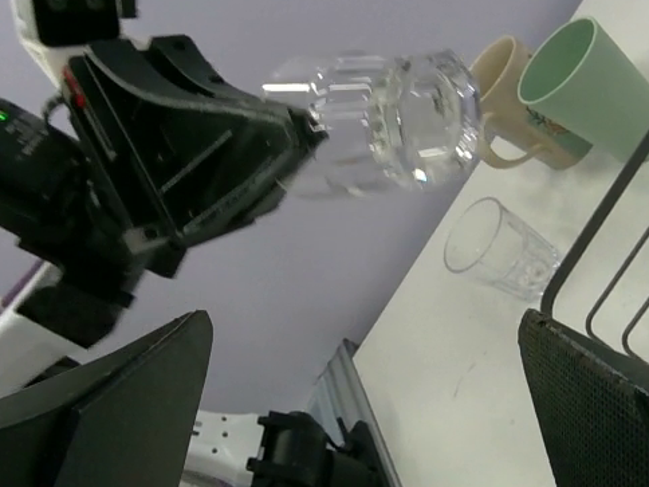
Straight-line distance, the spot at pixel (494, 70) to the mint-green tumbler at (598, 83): 0.160 m.
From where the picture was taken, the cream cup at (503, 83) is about 0.500 m away.
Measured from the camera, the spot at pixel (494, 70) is 0.557 m away.
